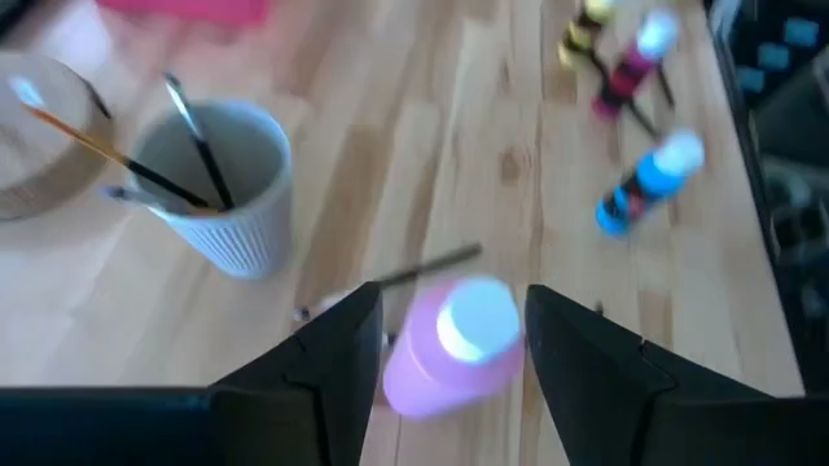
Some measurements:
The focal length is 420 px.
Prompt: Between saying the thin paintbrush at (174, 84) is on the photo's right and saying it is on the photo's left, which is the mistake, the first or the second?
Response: the first

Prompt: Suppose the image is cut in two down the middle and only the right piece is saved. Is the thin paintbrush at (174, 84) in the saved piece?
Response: no

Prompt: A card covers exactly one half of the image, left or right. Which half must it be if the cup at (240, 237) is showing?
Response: right

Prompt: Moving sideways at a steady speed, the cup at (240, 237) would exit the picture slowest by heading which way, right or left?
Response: right

